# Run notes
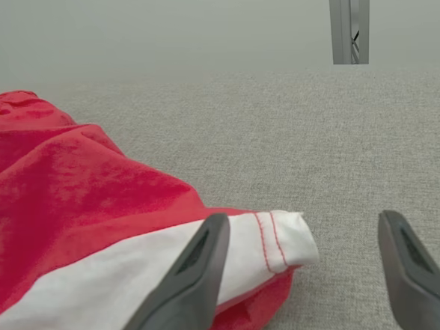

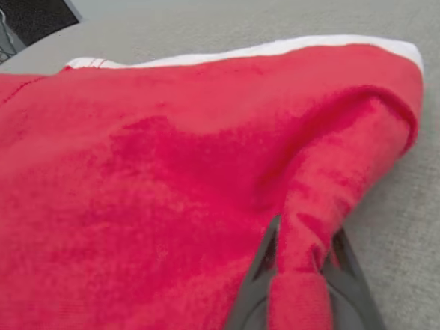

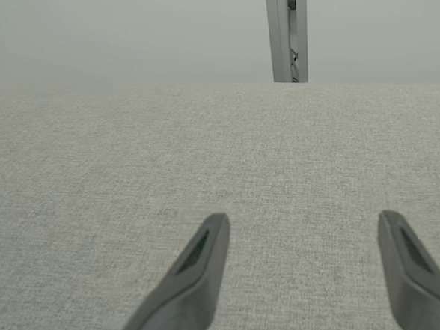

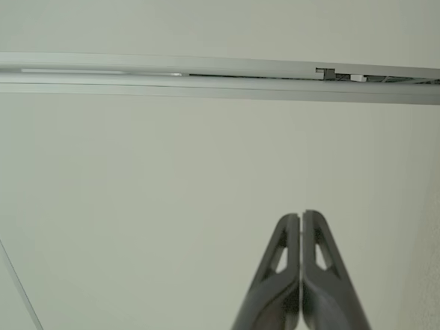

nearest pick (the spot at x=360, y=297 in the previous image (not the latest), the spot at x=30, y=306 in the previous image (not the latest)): The spot at x=360, y=297 in the previous image (not the latest).
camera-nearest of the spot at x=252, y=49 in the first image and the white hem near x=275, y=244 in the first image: The white hem near x=275, y=244 in the first image.
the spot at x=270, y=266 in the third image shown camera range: 19.0 cm.
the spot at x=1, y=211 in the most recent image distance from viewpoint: 65.6 cm.
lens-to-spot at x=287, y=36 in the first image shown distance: 63.5 cm.
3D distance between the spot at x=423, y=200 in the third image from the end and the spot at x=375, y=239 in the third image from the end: 2.6 cm.
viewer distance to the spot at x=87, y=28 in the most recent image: 48.0 cm.
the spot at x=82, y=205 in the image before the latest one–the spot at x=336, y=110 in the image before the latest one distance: 21.0 cm.
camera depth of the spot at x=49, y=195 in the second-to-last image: 27.0 cm.
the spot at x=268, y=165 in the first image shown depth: 24.1 cm.
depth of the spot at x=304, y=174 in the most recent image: 52.1 cm.
